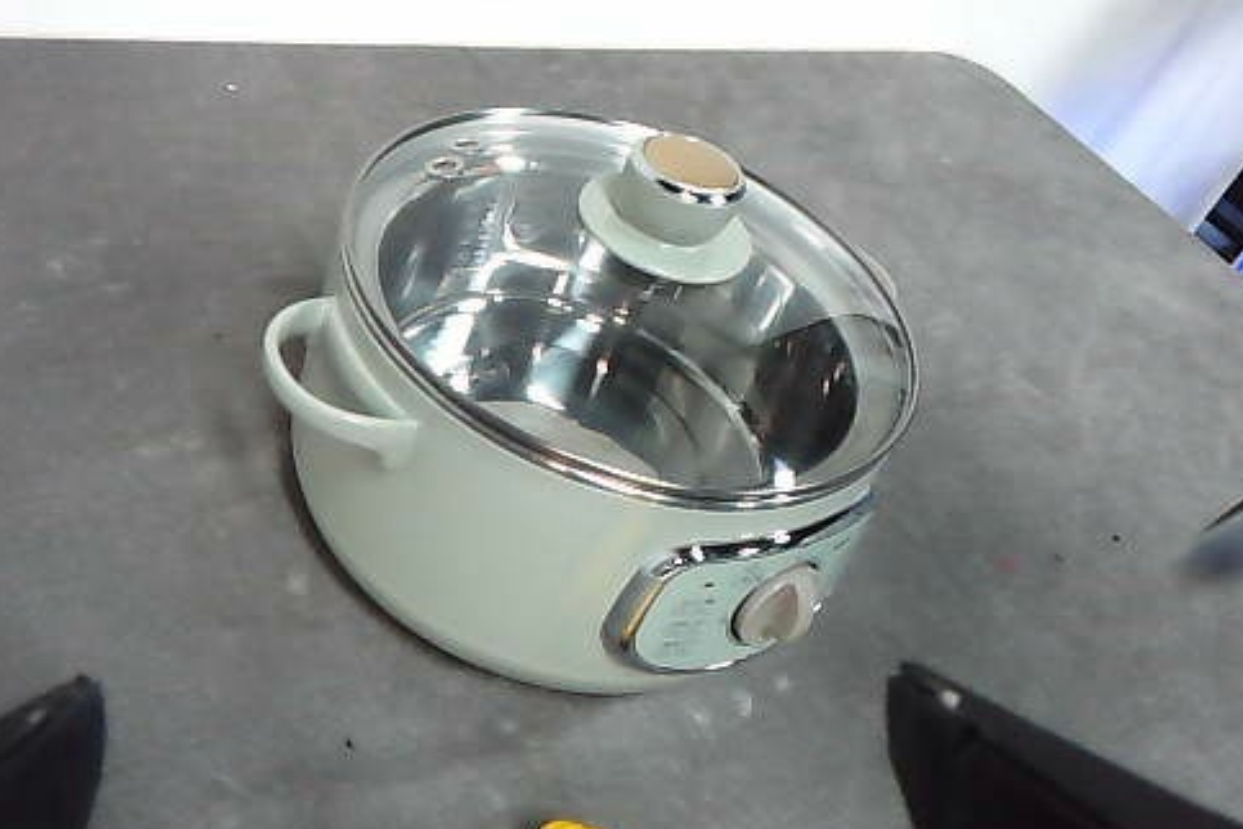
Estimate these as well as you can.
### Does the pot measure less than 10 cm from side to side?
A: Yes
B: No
B

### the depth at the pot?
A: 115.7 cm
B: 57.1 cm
B

